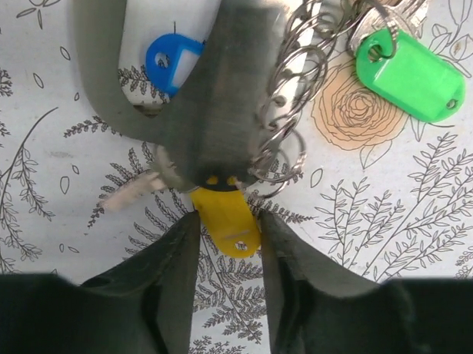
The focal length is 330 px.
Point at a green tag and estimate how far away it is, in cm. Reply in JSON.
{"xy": [413, 78], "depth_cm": 12.3}
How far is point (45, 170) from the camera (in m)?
0.140
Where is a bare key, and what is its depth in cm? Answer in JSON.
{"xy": [408, 13], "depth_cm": 11.8}
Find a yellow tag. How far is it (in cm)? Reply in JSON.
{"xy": [222, 207], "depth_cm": 14.1}
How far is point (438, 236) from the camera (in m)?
0.158
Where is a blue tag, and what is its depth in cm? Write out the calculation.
Location: (173, 44)
Endpoints: (153, 84), (184, 36)
Size in the image = sqrt((184 - 153)^2 + (84 - 36)^2) = 57 px
Real size: about 2.1 cm
Distance from the camera = focal length * real size / size in the image = 330 * 2.1 / 57 = 12.2 cm
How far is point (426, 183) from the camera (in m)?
0.146
